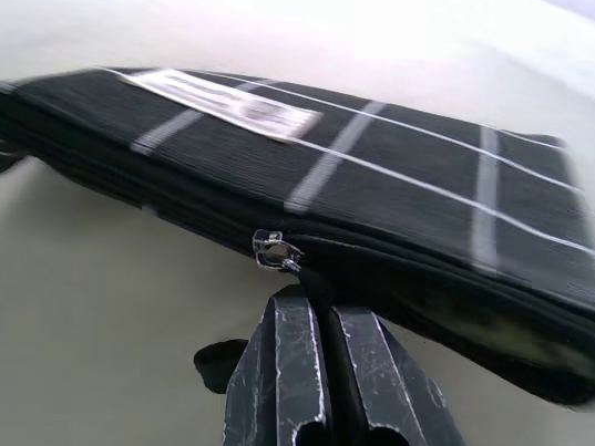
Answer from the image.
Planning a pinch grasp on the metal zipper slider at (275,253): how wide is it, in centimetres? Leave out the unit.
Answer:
1.1
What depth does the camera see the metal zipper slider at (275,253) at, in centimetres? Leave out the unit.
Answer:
10.1
